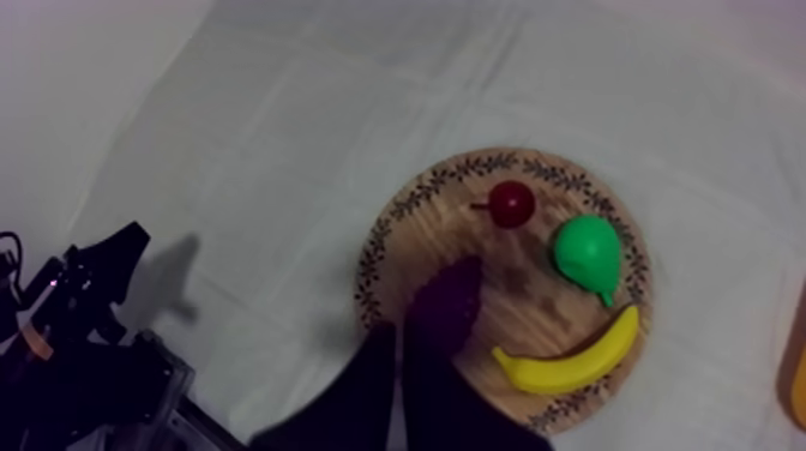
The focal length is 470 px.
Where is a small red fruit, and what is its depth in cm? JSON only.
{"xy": [510, 199], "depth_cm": 44.4}
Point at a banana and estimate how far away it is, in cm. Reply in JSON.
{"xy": [539, 376], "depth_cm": 39.9}
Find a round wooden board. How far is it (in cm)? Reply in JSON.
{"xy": [543, 318], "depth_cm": 44.3}
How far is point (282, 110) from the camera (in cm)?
57.0
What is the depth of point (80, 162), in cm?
60.0
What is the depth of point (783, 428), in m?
0.354
